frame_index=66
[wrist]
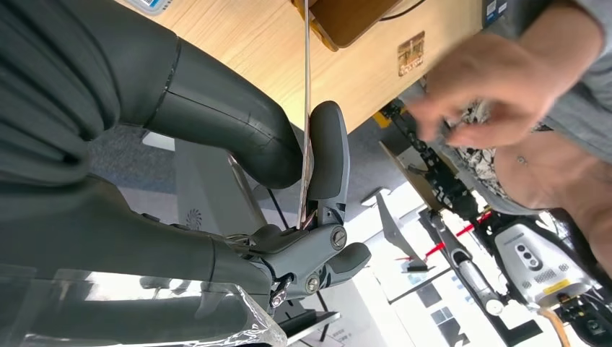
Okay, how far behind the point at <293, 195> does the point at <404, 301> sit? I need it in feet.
9.2 ft

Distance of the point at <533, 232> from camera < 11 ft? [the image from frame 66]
Yep

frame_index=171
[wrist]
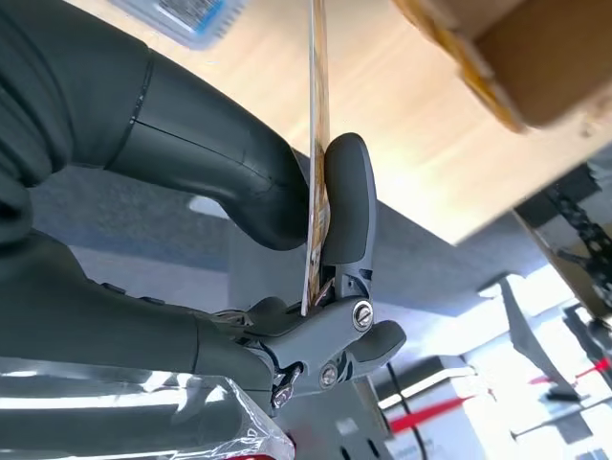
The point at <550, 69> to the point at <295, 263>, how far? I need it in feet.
3.6 ft

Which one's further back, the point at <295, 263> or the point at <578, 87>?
The point at <295, 263>

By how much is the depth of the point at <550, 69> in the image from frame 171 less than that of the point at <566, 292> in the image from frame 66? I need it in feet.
4.1 ft

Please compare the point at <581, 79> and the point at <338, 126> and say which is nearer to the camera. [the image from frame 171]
The point at <581, 79>

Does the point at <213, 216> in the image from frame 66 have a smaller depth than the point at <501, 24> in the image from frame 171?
Nope

